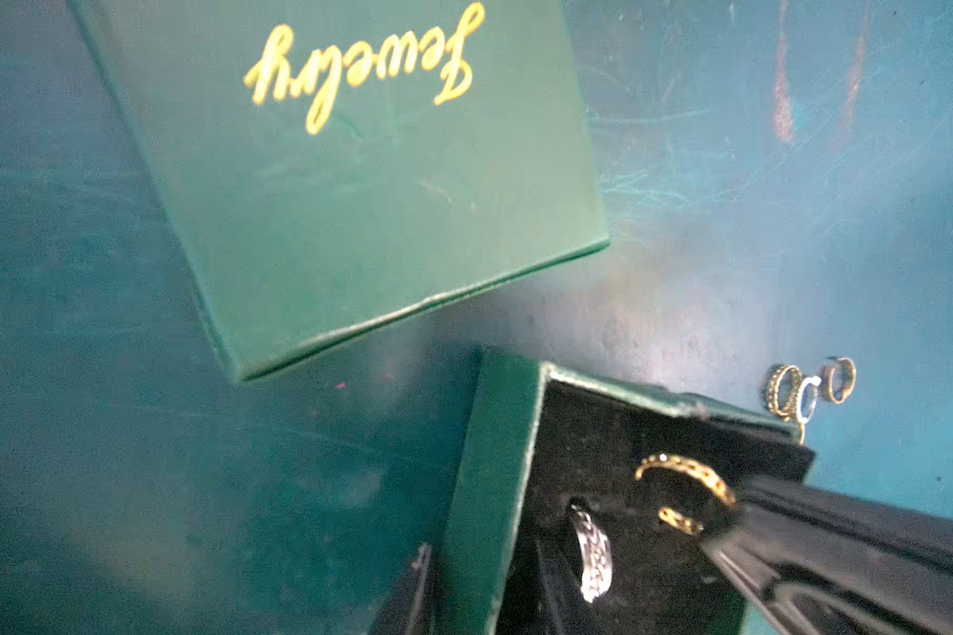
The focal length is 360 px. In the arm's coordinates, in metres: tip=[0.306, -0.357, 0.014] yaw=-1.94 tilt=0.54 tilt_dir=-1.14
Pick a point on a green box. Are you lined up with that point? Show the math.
Green box: at (357, 203)
Spot straight below the gripper: (482, 535)
Offset right in the picture ≈ -0.030 m
Offset up in the picture ≈ 0.076 m
Picture right, in the arm's axes = (cos(yaw), sin(yaw)) = (cos(-1.94), sin(-1.94)) = (-0.361, -0.933)
Picture up, in the arm's axes = (-sin(yaw), cos(yaw)) = (0.933, -0.361)
Move = offset right · picture right + offset up · picture up = -0.030 · (-0.361, -0.933) + 0.076 · (0.933, -0.361) = (0.082, 0.001) m
Goal = tip + move = (0.306, -0.357) + (0.082, 0.001) = (0.388, -0.356) m
Distance to move = √(0.082² + 0.001²) = 0.082 m
Lined up (within 0.02 m)? 0.082 ≥ 0.02, so no
